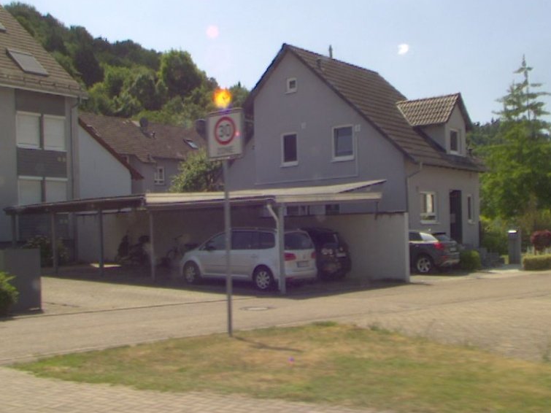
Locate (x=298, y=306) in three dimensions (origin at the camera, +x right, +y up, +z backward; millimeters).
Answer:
(509, -2067, -15370)

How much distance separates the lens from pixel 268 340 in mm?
9278

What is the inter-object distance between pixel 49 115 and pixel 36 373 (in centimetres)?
2492

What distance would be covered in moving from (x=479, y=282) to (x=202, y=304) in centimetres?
1001

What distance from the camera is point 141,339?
35.4 feet

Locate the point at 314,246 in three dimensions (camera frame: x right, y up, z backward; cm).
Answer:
(107, -109, -1999)

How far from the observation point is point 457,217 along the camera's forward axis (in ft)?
106

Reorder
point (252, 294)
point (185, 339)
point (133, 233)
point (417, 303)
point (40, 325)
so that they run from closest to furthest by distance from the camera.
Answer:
point (185, 339), point (40, 325), point (417, 303), point (252, 294), point (133, 233)

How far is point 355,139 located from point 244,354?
71.3 feet

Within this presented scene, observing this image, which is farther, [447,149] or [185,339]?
[447,149]

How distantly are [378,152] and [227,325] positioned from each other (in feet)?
57.7

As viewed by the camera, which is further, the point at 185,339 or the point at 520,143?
the point at 520,143

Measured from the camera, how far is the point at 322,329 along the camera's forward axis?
11113 mm

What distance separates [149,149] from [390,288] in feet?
131

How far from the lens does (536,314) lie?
518 inches

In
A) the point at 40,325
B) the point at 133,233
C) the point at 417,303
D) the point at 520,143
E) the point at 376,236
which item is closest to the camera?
the point at 40,325

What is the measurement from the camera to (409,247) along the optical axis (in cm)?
2213

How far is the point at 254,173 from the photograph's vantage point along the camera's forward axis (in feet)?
113

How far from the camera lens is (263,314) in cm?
1390

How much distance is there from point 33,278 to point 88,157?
20.9 metres

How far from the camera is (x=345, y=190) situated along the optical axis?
2468 cm

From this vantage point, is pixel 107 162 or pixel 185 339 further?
pixel 107 162

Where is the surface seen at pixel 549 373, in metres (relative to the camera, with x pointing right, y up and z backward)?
(2.61, -1.52, -6.81)
